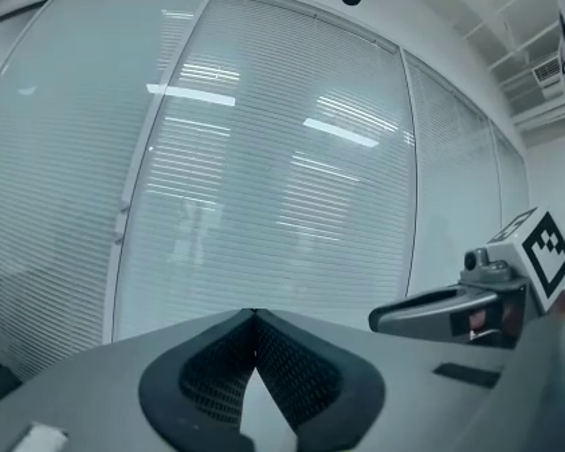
depth from camera for the surface at [141, 133]
=> about 51.1cm
Is the surface at [396, 278] less than 180cm out from the lens?
=> yes
How far is the surface at [117, 87] from me, looking through this camera?
=> about 48.0cm
Camera-wise, the surface at [228, 165] or the surface at [427, 248], which is closer?
=> the surface at [228, 165]
Pick the nearer of the surface at [412, 267] and the surface at [141, 259].
=> the surface at [141, 259]
What's the as-the-crow-flies distance from the surface at [427, 248] to the surface at [396, 278]?
=> about 22.9cm
For the log: distance between the surface at [412, 267] and the surface at [228, 165]?
=> about 87.0cm
